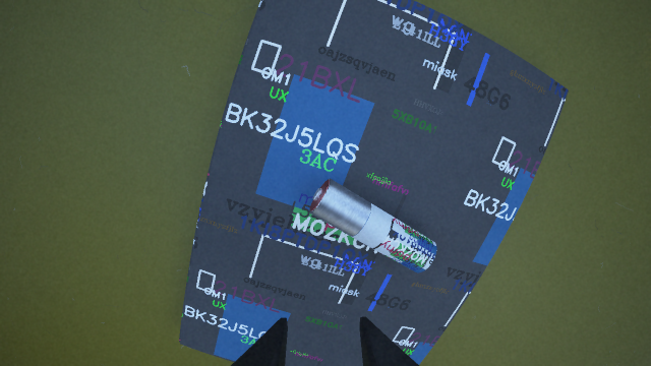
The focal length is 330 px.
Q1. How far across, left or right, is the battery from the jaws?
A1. 17 millimeters to the right

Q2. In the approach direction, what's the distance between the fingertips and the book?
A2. 22 millimeters

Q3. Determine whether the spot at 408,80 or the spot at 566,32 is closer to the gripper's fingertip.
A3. The spot at 408,80

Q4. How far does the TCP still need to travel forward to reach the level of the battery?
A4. 7 millimeters

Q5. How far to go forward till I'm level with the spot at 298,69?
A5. 24 millimeters

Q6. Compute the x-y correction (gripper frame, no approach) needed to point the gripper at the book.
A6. 21 millimeters to the right, then 67 millimeters up

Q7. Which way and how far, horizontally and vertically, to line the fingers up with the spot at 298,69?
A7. 8 millimeters to the left, then 92 millimeters up

